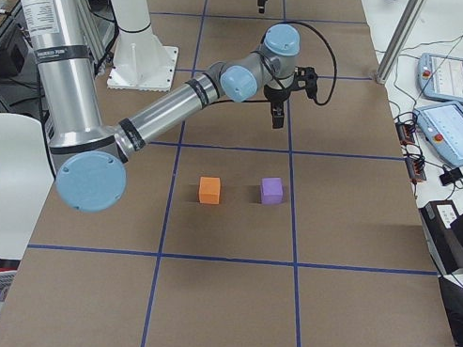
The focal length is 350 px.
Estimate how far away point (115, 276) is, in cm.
98.4
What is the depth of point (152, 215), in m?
1.089
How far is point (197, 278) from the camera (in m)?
0.981
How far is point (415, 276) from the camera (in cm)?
98.0
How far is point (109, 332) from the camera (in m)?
0.903
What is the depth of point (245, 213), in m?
1.095
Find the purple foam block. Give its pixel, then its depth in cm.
(271, 187), 108.2 cm
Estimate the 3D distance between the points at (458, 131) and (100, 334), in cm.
147.1
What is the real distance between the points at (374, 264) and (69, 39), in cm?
95.5
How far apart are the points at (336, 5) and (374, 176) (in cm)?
103.3
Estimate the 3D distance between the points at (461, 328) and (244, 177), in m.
0.756
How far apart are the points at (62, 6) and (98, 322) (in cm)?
76.8
